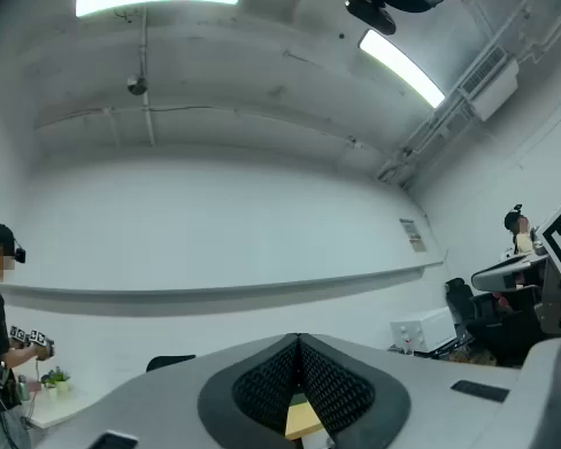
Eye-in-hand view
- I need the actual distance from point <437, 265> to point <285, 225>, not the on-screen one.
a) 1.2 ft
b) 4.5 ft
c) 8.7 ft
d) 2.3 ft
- c
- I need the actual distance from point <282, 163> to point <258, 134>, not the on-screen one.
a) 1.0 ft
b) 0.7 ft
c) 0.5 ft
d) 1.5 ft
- d
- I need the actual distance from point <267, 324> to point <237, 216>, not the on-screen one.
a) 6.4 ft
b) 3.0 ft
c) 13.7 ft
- b
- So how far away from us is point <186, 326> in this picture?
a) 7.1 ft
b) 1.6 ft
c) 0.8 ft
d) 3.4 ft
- d
